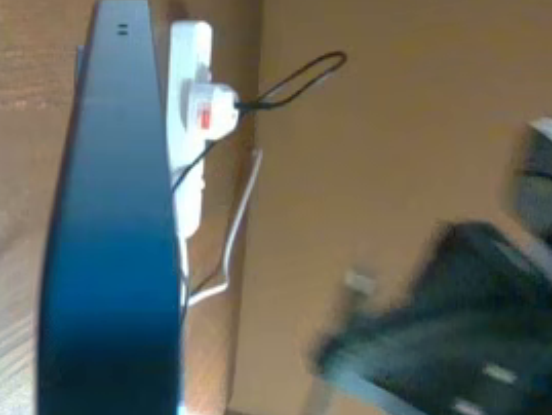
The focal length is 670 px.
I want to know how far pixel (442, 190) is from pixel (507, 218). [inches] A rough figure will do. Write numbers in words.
Four inches
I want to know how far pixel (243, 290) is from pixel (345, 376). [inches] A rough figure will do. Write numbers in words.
Thirty-three inches
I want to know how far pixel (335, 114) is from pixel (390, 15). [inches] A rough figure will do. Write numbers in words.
Six inches
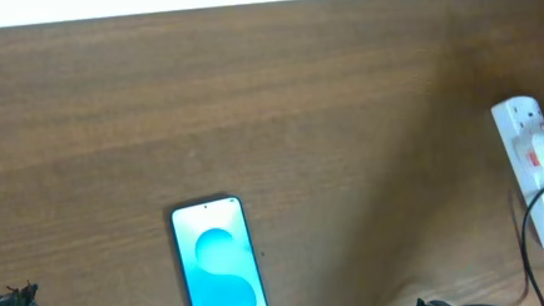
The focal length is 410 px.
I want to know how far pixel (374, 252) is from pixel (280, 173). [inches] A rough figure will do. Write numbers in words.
Six inches
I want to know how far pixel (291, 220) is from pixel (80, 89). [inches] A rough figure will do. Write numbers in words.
Ten inches
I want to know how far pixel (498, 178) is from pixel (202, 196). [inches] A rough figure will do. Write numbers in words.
Sixteen inches
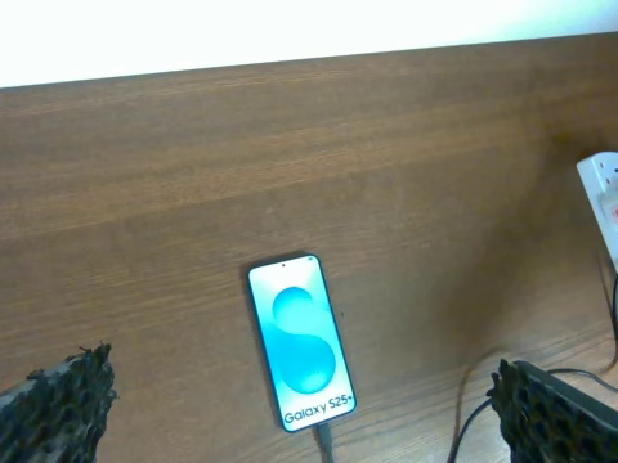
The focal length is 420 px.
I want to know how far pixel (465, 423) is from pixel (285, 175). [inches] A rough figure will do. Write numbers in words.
Thirteen inches
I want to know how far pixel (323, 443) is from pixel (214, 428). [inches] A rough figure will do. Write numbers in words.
Four inches
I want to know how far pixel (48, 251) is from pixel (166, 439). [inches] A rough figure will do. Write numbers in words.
Eight inches
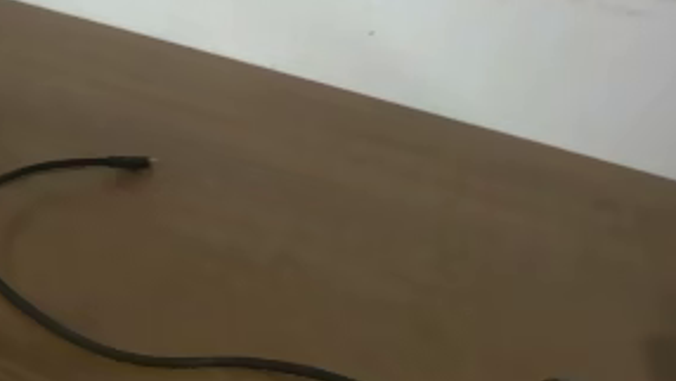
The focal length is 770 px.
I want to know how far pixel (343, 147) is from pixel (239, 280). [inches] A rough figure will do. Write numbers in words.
Seven inches
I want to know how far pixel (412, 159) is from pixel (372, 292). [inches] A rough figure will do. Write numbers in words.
Seven inches
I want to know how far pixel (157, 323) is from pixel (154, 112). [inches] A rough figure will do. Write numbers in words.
Nine inches
